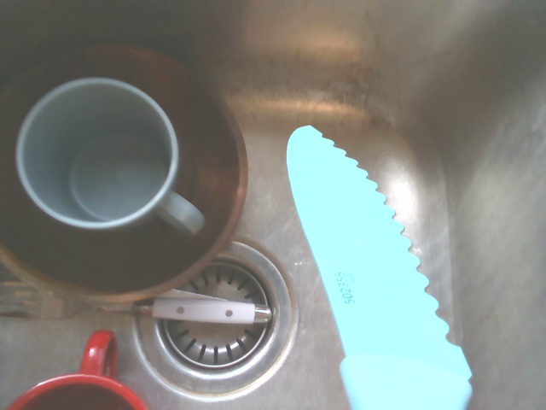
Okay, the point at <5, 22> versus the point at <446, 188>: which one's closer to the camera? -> the point at <5, 22>
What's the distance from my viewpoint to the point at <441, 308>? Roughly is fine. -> 15 inches
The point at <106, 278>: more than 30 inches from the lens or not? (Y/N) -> N
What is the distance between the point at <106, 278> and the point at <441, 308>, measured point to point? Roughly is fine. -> 9 inches
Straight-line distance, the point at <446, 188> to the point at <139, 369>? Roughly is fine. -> 10 inches
